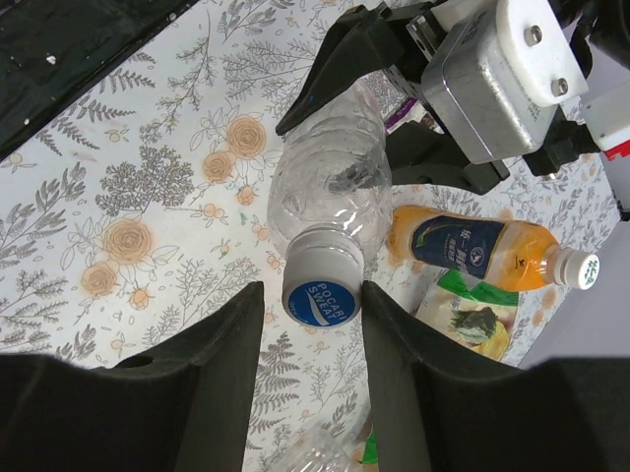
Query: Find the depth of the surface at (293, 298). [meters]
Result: 0.139 m.
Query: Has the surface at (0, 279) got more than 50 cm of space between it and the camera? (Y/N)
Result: N.
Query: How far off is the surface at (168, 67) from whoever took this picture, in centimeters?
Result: 33.5 cm.
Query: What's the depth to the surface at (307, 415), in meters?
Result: 0.473 m.
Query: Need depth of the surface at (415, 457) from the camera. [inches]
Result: 2.7 in.
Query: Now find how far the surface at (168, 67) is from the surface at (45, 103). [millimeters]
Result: 101 mm.
